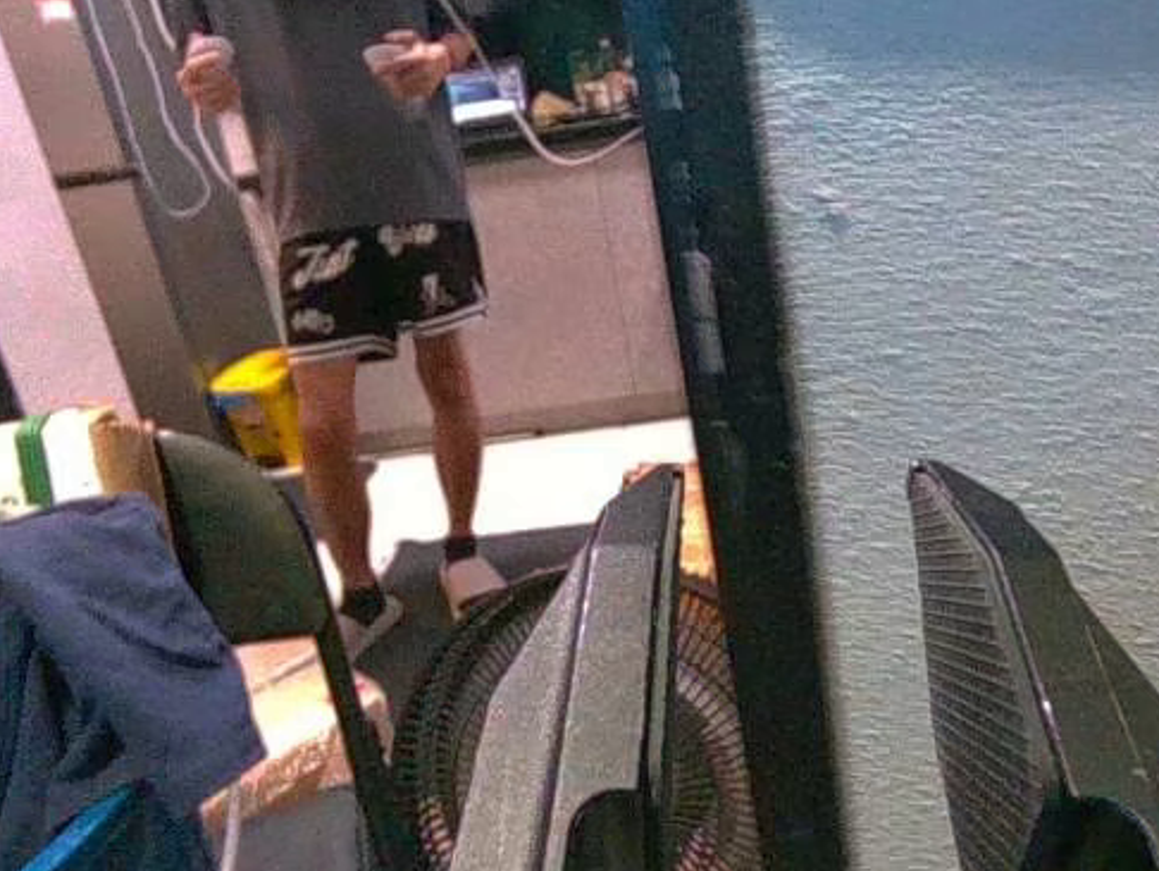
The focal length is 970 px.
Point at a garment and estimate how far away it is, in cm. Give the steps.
Position in the image: (113, 674)
Opposite edges: (19, 522), (101, 796)
Size in the image = √((101 − 19)² + (796 − 522)²) = 286 px
True size ≈ 13.3 cm
Depth = focal length × true size ÷ size in the image = 970 × 13.3 ÷ 286 = 45.1 cm
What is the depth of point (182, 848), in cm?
46.5
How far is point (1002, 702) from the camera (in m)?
0.077
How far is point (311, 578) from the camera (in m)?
0.734
